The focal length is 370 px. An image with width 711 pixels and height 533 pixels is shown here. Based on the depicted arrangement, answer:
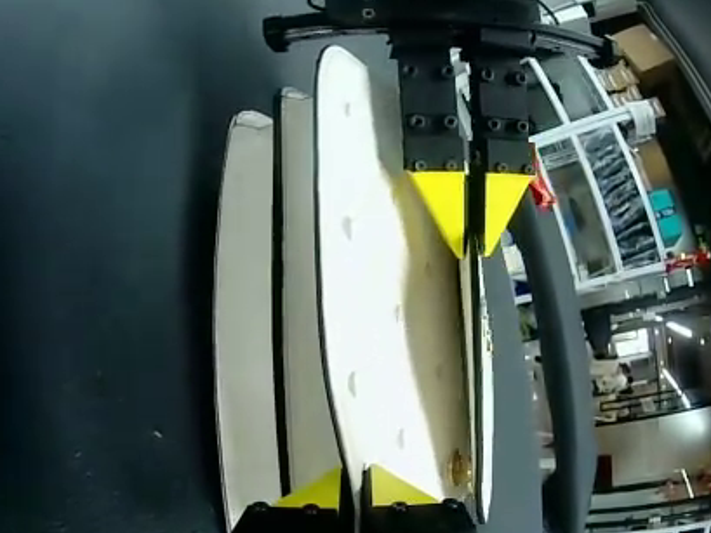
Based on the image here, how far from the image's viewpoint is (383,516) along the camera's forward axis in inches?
2.77

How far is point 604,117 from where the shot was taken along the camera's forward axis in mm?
2270

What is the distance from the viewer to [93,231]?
0.112 m

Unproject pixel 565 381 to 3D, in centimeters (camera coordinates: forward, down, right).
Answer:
(85.8, 29.3, 58.3)

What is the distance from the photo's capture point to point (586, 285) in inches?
94.59

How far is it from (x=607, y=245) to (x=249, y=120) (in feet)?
9.214

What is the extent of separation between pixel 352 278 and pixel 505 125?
8.9 cm

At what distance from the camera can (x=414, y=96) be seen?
0.434ft

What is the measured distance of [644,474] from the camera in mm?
3245

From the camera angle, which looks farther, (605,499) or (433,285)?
(605,499)

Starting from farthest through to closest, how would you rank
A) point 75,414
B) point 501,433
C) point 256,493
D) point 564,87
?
1. point 564,87
2. point 501,433
3. point 256,493
4. point 75,414

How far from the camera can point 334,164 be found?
11.6 centimetres

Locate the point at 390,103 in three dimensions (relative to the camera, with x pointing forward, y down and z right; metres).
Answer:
(0.158, -0.076, 0.016)

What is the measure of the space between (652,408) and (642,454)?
69.0 centimetres

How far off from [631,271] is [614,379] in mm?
3897

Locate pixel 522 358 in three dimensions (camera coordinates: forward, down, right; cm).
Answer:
(46.8, 12.2, 23.6)

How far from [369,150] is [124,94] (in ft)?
0.391

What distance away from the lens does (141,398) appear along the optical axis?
10.8 cm

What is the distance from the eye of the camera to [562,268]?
1.193 metres

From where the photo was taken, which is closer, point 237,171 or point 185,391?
point 185,391

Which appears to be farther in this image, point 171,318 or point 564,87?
point 564,87

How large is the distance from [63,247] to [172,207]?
0.169 feet

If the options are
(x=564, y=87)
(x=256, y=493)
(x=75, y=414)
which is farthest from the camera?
(x=564, y=87)
